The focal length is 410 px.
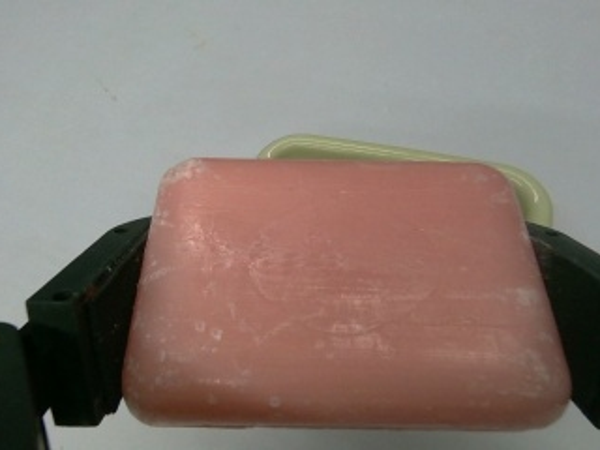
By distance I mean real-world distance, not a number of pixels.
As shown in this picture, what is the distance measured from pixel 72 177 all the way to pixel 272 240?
224mm

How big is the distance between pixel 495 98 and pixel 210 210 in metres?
0.20

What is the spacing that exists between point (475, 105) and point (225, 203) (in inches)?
7.38

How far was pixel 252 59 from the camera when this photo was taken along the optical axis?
27.2 centimetres

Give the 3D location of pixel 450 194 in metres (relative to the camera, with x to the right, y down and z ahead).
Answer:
(0.029, -0.006, 0.080)

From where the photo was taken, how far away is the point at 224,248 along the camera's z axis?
7.3 centimetres

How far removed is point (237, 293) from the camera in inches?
2.70

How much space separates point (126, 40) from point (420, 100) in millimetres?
231

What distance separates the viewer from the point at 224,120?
24.8 cm

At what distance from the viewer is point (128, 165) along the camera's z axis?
244 mm

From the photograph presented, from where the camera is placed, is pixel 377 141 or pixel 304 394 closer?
pixel 304 394

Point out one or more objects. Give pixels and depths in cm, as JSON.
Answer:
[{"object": "pink soap bar", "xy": [347, 291], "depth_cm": 6.9}]

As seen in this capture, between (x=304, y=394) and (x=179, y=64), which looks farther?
(x=179, y=64)

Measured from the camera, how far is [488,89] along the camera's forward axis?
223 millimetres

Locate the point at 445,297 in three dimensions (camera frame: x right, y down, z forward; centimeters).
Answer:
(2.4, 1.2, 6.9)

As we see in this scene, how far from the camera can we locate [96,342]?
0.07 m

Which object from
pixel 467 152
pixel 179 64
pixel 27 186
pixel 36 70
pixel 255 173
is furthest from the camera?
pixel 36 70

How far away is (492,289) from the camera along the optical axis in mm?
70
